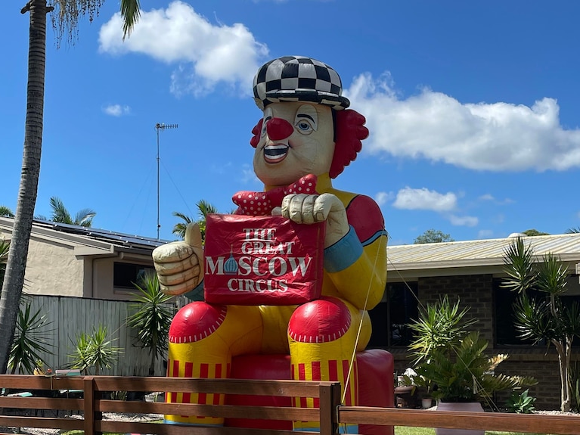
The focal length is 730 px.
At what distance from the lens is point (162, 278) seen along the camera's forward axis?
5311 mm

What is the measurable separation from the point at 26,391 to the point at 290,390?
745cm

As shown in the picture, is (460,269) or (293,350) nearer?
(293,350)

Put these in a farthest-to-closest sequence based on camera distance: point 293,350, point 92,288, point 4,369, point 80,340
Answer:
point 92,288 → point 80,340 → point 4,369 → point 293,350

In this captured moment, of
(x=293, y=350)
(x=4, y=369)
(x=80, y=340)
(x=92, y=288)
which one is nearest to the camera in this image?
(x=293, y=350)

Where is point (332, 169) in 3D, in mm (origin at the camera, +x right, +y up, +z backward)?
(324, 370, -5572)

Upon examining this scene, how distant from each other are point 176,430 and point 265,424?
62cm

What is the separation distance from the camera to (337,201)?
492 cm

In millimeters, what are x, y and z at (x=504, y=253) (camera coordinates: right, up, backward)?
(3430, -580, -11618)

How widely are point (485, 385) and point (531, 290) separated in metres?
4.87

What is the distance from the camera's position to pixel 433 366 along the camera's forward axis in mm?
7342

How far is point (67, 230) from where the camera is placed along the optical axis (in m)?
16.1

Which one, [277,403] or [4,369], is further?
[4,369]

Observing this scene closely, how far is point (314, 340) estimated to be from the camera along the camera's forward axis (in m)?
4.66

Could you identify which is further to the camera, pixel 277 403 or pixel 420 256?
pixel 420 256

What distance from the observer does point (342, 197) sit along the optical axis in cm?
542

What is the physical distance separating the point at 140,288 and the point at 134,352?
136 centimetres

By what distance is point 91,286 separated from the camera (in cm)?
1409

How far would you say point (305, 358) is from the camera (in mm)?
4675

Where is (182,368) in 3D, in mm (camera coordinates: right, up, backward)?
(-730, -1028, -4958)

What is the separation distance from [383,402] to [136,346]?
818 cm

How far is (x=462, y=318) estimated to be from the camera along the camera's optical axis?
12.0 m

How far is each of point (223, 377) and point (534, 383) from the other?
5477 millimetres
